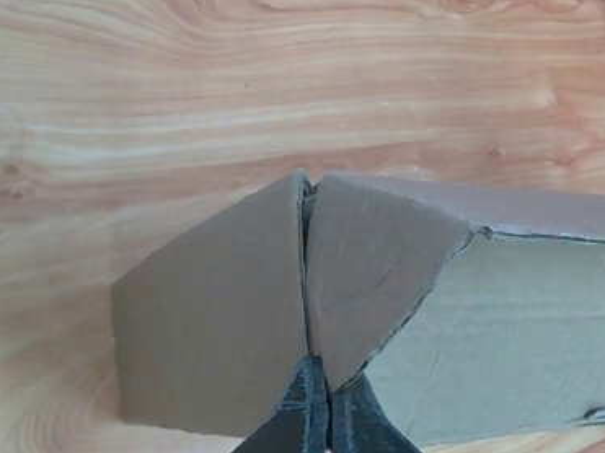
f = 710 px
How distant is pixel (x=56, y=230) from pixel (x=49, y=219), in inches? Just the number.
0.2
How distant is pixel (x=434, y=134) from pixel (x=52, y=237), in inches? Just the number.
8.8
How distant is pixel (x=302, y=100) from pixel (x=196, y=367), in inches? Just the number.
8.3
